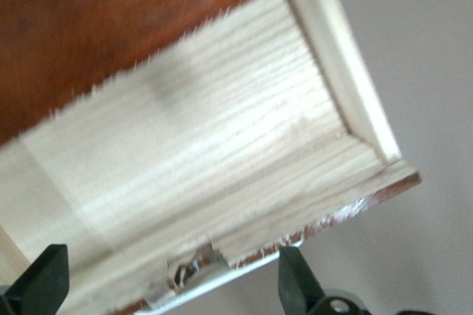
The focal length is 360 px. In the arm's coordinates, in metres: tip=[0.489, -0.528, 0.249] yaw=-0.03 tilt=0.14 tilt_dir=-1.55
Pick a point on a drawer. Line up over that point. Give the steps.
Drawer: pixel (203, 170)
Where the gripper would land: (182, 164)
Gap right in the image: about 0.017 m
Gap up in the image: about -0.005 m
Image right, in the arm's axes = (cos(yaw), sin(yaw)) = (cos(-0.03), sin(-0.03)) = (1.000, -0.030)
Image up, in the arm's axes = (-sin(yaw), cos(yaw)) = (0.030, 1.000)
Move = gap right * image right + gap up * image up = 0.017 * (1.000, -0.030) + (-0.005) * (0.030, 1.000) = (0.017, -0.006) m
Target = tip + move = (0.489, -0.528) + (0.017, -0.006) = (0.506, -0.534) m
Distance to move = sqrt(0.017^2 + (-0.006)^2) = 0.018 m
Lined up to begin with (within 0.02 m)? 0.018 < 0.02, so yes
